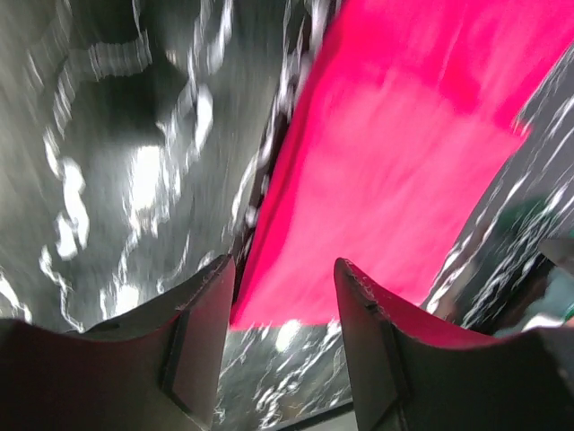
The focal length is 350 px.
Determine if the fabric seen at (x=404, y=130) is positioned left of the end effector. Yes or no?
no
fingertips to the fabric seen at (x=404, y=130), forward component along the tool axis only? Use centimetres.
11.7 cm
